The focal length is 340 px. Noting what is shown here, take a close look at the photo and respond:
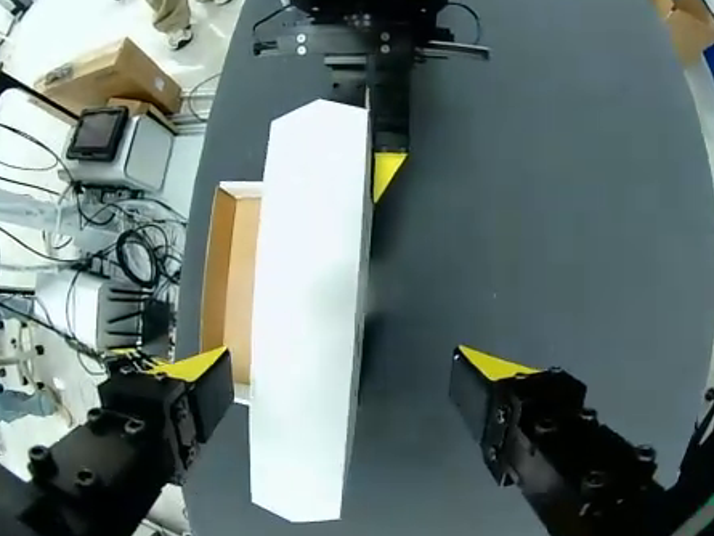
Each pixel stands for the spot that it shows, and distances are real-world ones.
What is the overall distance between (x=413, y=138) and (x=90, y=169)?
1124mm

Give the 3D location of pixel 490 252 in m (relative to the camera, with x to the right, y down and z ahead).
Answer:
(0.124, -0.012, 0.298)

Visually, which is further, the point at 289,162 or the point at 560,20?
the point at 560,20

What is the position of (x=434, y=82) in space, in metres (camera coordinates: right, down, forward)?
(0.083, -0.193, 0.311)

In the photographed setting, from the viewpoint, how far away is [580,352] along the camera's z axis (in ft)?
0.932

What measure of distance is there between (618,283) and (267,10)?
53.4 cm

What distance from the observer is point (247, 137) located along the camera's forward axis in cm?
32.4

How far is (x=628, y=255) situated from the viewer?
0.283 metres

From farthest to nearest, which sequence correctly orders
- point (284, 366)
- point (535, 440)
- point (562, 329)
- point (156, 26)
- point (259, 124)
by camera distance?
1. point (156, 26)
2. point (259, 124)
3. point (562, 329)
4. point (284, 366)
5. point (535, 440)

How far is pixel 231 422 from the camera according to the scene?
30.9 cm

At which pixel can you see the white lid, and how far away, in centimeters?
(308,318), 12.4 centimeters

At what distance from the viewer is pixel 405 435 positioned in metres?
0.296

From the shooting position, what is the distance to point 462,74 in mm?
308

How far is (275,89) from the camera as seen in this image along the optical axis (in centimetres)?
32.5

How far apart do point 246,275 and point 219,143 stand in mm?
148

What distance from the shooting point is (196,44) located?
3.883 feet

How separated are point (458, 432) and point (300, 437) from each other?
0.229 metres

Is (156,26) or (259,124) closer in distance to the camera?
(259,124)
